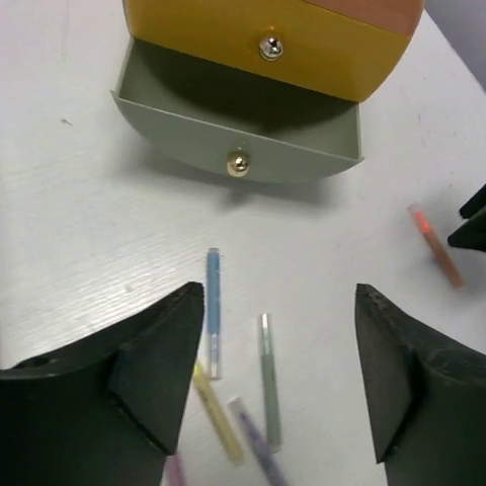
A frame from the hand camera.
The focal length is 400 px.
Q: gripper needs to line up with the yellow pen at (x=201, y=384). which way should it move sideways, left or right?
A: left
Q: Is the tool center point of the end effector to the right of the green pen at (x=271, y=404)?
A: yep
Q: Express, in the camera's frame, the shift needed to bring the purple pen at (x=257, y=442) to the location of the blue pen at (x=213, y=253): left/right, up/down, forward/back.
A: 4.6 centimetres to the left, 16.0 centimetres up, 4.3 centimetres forward
Q: When the blue pen at (x=213, y=253) is moved to the green pen at (x=271, y=404), is the motion up or down in the image?
A: down
